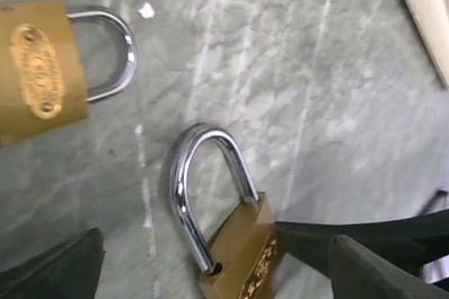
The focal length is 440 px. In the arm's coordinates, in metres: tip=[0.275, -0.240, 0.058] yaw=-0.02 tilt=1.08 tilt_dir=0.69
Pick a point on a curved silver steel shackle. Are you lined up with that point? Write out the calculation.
Curved silver steel shackle: pixel (200, 133)
Where the gripper would land if lowered vertically: (120, 215)
Error right in the picture ~ 0.044 m
Error up in the picture ~ 0.028 m
Picture right, in the arm's axes = (cos(yaw), sin(yaw)) = (cos(-0.02), sin(-0.02)) = (1.000, -0.020)
Picture up, in the arm's axes = (-sin(yaw), cos(yaw)) = (0.020, 1.000)
Move = error right * picture right + error up * picture up = 0.044 * (1.000, -0.020) + 0.028 * (0.020, 1.000) = (0.045, 0.027) m
Goal = tip + move = (0.275, -0.240) + (0.045, 0.027) = (0.320, -0.213) m
Length of the move = sqrt(0.045**2 + 0.027**2) = 0.052 m
Lined up (within 0.02 m)? 0.052 >= 0.02, so no
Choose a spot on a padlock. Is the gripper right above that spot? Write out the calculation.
Padlock: pixel (16, 49)
Where the gripper would land if lowered vertically: (120, 215)
Error right in the picture ~ -0.042 m
Error up in the picture ~ 0.061 m
Picture right, in the arm's axes = (cos(yaw), sin(yaw)) = (cos(-0.02), sin(-0.02)) = (1.000, -0.020)
Picture up, in the arm's axes = (-sin(yaw), cos(yaw)) = (0.020, 1.000)
Move = error right * picture right + error up * picture up = -0.042 * (1.000, -0.020) + 0.061 * (0.020, 1.000) = (-0.041, 0.062) m
Goal = tip + move = (0.275, -0.240) + (-0.041, 0.062) = (0.234, -0.178) m
Length of the move = sqrt((-0.041)**2 + 0.062**2) = 0.074 m
Lined up (within 0.02 m)? 0.074 >= 0.02, so no
